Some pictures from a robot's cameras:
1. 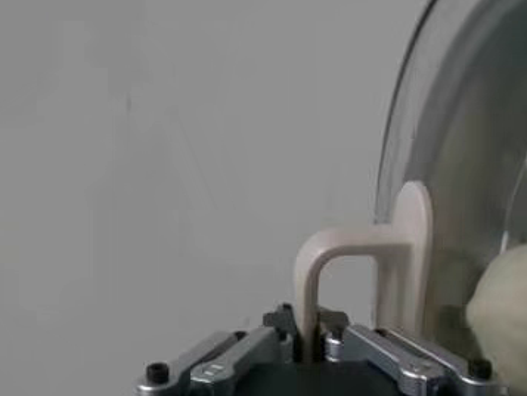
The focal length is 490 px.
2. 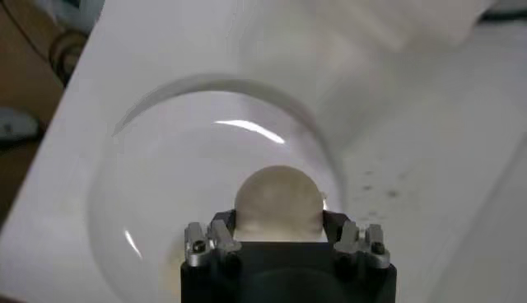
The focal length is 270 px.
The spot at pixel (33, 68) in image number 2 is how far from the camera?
37.7 inches
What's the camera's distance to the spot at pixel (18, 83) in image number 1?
20.0 inches
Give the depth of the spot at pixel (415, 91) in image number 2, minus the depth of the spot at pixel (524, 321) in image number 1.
5.9 inches
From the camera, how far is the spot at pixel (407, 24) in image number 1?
19.5 inches
